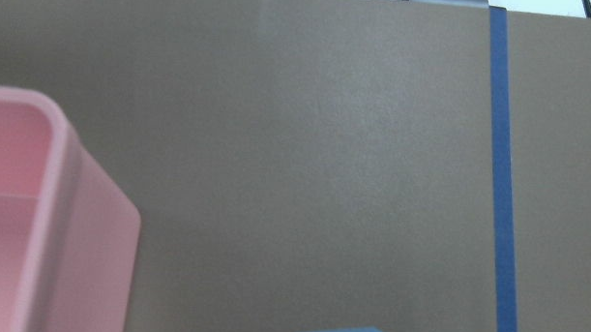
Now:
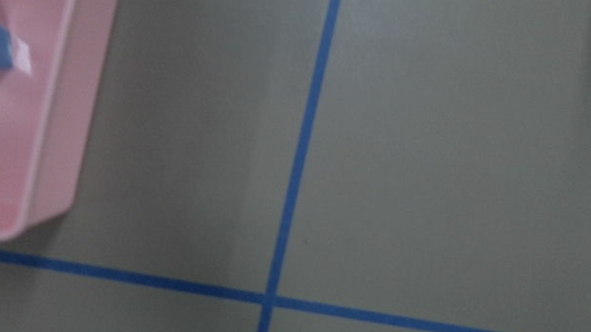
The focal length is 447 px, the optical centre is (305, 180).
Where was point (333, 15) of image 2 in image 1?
[508, 239]
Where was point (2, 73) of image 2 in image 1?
out of view
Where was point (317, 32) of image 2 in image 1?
[489, 275]
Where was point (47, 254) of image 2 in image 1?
out of view
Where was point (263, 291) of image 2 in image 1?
out of view
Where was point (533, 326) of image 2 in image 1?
out of view
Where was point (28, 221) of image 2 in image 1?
out of view
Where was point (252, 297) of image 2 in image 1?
out of view
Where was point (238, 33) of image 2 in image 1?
[351, 300]
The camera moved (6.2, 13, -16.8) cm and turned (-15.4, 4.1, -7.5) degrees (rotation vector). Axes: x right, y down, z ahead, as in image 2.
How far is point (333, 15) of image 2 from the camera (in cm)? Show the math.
In image 1: (508, 239)
Lens distortion: small
With the camera's turn undone = (508, 239) rotated by (15.4, -4.1, 7.5) degrees = (468, 142)
Parallax in x = 468 - 333 = 135 px
Pixels from centre = 468 - 305 = 163 px
Depth = (focal length × move right - pixels from centre × move ahead) / parallax = (447 × 6.2 - 163 × (-16.8)) / 135 = (2771.4 - (-2738.4)) / 135 = 5509.8 / 135 = 40.8 cm
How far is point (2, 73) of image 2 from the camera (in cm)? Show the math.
In image 1: out of view, so can't triangulate
Estimated depth ≈ 36.8 cm
